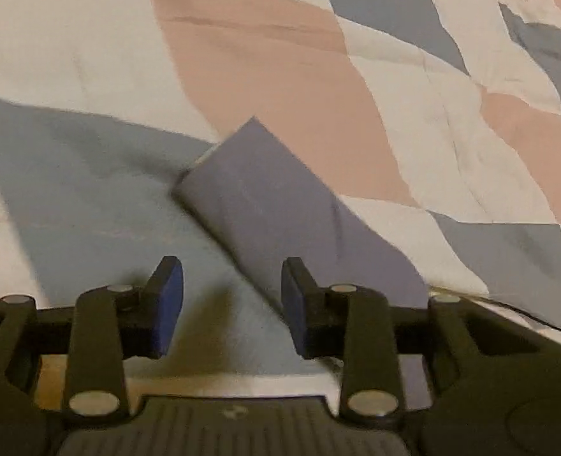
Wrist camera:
Where along the depth axis is the point at (445, 157), counting from the camera, in mm? No need to be exact. Digits only. Answer: 300
is the point at (141, 231) further away than 110 mm from cam
(yes/no) Answer: Yes.
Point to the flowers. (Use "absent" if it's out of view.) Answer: absent
Give me the range from the camera to the quilt at pixel (51, 14). (in mm) No need to be exact. Digits only. (Use "absent" if it's out of view.) Answer: 194
